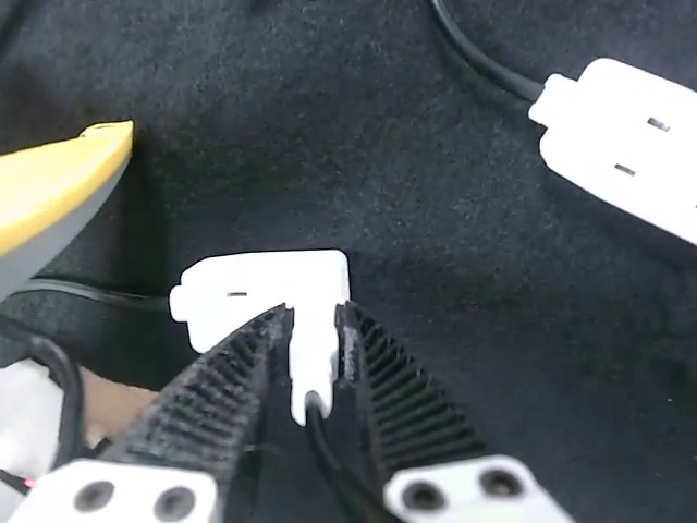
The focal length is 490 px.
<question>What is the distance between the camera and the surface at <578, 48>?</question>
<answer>0.129 meters</answer>
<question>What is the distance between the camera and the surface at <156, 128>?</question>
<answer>0.154 meters</answer>
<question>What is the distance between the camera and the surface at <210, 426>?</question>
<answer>0.089 meters</answer>
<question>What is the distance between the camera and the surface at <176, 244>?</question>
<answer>0.162 meters</answer>
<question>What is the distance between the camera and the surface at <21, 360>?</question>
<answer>0.181 meters</answer>
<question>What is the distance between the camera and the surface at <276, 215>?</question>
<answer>0.154 meters</answer>
